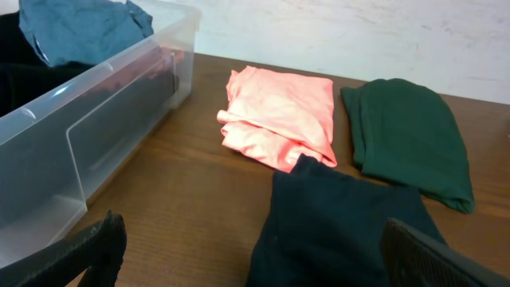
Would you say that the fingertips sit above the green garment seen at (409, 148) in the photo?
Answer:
no
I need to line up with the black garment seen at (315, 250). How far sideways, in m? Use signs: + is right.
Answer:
0.05
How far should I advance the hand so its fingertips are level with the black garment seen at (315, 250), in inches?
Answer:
4
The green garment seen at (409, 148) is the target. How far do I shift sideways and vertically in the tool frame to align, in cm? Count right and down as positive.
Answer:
21, 8
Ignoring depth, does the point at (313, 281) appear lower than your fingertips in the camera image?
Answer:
yes
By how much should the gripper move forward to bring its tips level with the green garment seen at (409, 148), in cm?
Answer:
24
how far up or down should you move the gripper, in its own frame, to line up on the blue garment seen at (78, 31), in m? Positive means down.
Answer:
-0.06
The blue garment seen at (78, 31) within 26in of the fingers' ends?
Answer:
yes
